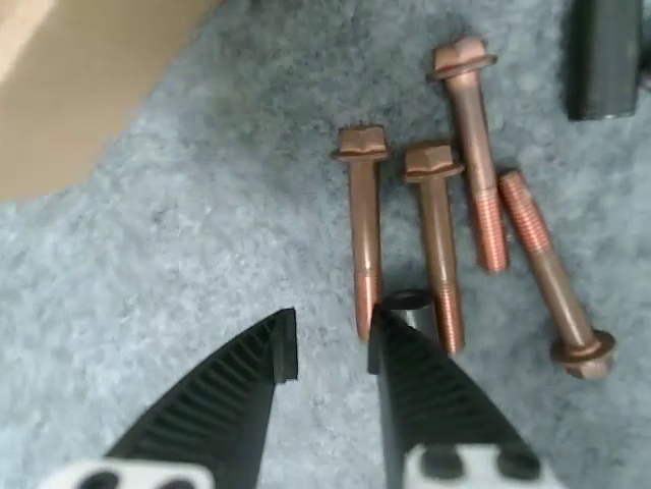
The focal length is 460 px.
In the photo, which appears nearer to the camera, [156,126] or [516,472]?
[516,472]

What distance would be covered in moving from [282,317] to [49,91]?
0.077 meters

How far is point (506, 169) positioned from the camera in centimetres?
15.2

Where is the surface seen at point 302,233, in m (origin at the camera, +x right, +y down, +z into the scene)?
(-0.008, -0.004, 0.163)

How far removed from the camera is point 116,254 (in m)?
0.170

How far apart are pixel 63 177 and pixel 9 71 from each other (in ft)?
0.217

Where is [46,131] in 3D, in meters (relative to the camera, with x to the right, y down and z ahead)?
(-0.071, -0.029, 0.118)

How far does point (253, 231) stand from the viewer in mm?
164

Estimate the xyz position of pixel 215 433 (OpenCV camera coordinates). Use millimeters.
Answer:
(-20, 35, 85)

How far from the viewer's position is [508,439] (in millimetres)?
76

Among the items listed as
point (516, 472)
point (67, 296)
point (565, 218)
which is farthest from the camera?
point (67, 296)

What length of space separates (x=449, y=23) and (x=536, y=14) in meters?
0.026

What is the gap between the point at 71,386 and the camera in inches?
7.33

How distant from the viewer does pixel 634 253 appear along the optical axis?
0.156 metres

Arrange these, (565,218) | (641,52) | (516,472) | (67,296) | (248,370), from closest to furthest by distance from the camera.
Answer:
(516,472)
(248,370)
(641,52)
(565,218)
(67,296)

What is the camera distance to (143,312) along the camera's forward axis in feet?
0.575

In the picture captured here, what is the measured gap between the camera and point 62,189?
16.5cm

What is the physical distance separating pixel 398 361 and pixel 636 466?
14.5 centimetres

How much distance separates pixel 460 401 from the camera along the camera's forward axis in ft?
0.285

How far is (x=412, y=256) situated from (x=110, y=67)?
0.109 meters

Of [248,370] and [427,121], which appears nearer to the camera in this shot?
[248,370]

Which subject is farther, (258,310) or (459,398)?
(258,310)

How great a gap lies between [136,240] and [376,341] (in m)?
0.100
